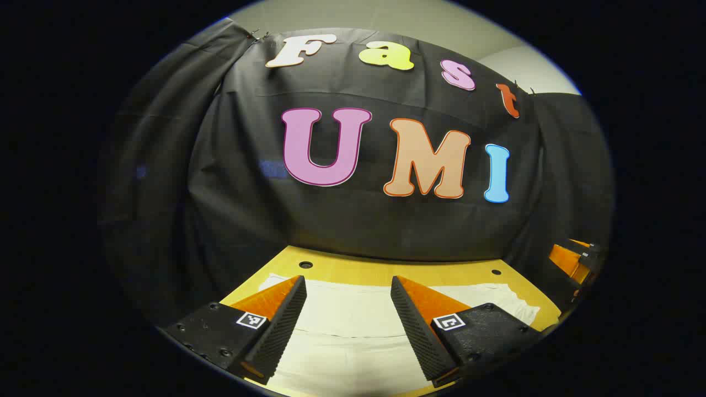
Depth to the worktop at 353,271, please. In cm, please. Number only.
50.9
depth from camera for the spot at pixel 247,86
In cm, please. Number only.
46.3
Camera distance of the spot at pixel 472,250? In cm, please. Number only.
57.5
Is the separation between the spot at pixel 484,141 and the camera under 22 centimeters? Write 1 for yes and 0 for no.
0
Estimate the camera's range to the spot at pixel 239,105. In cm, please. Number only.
48.6
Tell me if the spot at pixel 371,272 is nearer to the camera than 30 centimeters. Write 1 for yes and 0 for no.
0
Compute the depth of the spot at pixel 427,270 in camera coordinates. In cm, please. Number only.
54.7
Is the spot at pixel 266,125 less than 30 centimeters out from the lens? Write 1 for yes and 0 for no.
0
